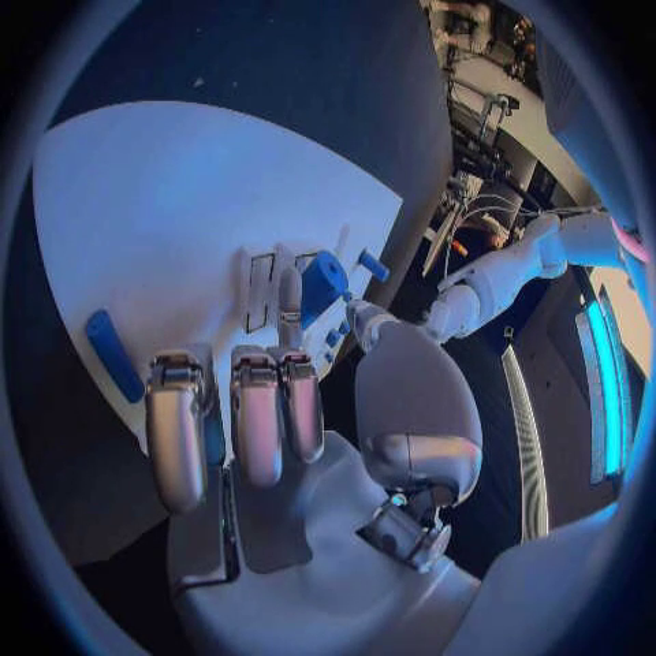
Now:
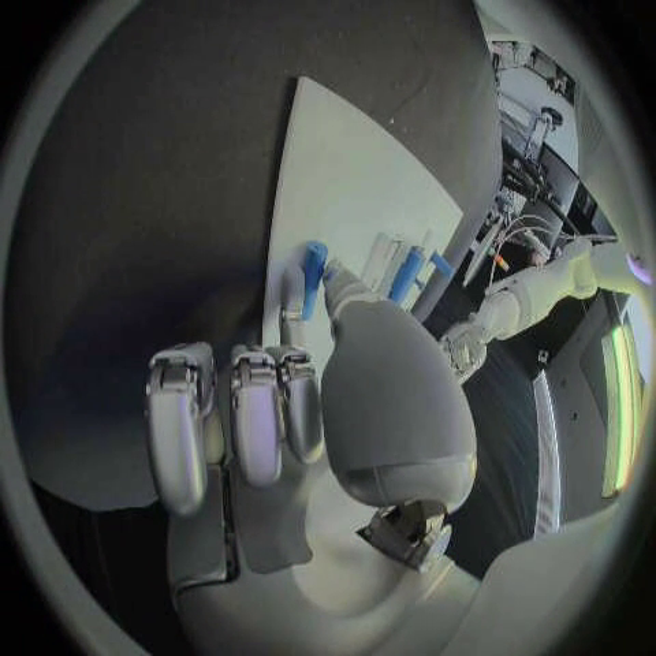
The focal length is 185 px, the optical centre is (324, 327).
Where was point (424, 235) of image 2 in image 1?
[339, 234]
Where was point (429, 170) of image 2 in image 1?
[319, 140]
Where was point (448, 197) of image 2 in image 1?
[372, 179]
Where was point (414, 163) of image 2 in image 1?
[278, 134]
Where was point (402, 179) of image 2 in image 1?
[256, 163]
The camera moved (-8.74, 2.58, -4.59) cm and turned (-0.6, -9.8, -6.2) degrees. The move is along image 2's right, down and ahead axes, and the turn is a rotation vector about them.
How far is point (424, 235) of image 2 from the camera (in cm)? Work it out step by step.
In image 1: (339, 234)
Lens distortion: too large to triangulate
Depth ~ 23.3 cm
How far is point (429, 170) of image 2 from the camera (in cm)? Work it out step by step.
In image 1: (319, 140)
Lens distortion: too large to triangulate
Depth ~ 15.3 cm
